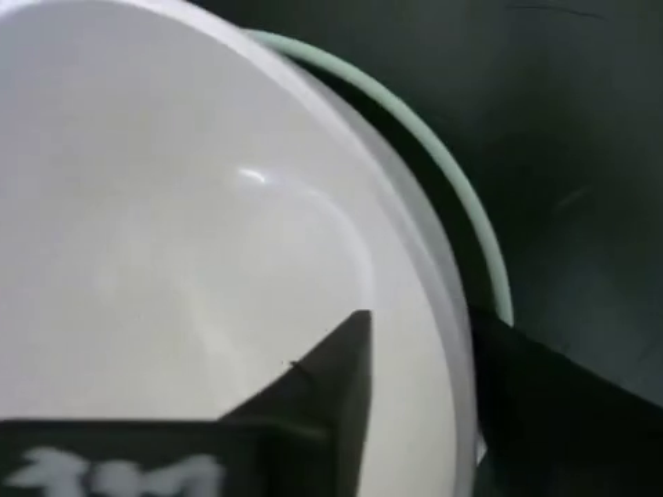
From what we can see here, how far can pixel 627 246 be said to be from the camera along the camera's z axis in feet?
0.493

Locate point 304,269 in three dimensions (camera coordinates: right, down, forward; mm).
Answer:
(-9, 7, 153)

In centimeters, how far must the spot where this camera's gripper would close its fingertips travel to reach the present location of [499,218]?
7.4

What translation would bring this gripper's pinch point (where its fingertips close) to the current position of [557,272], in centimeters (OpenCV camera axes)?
(6.4, -1.0, 5.3)

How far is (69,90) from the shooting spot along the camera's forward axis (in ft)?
0.434

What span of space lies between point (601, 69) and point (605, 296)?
8.1 cm

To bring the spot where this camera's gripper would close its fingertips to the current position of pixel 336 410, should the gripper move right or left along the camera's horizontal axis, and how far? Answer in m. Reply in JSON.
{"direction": "left", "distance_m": 0.021}

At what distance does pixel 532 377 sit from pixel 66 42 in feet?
0.440

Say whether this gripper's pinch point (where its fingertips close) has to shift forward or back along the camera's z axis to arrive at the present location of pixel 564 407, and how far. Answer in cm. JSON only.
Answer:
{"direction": "back", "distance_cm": 5.0}

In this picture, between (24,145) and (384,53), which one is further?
(384,53)

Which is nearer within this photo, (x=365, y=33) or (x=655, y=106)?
(x=655, y=106)

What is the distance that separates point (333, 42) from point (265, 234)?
77 mm

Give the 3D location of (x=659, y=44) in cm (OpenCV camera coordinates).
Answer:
(10.6, -6.6, 13.3)

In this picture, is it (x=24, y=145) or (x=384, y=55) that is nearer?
(x=24, y=145)

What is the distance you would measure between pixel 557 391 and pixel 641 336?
0.127 meters

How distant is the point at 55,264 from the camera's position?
0.516 ft

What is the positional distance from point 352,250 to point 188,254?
60 mm

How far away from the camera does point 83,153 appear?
0.481 feet

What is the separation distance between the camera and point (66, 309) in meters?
0.160

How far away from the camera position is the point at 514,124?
153 mm

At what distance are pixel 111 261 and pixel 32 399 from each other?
0.166 ft

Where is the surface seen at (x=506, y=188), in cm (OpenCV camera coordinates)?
(6.5, -2.2, 15.8)

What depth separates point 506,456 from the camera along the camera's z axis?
7.6cm

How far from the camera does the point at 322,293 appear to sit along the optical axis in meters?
0.151

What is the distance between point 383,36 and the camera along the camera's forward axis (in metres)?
0.162
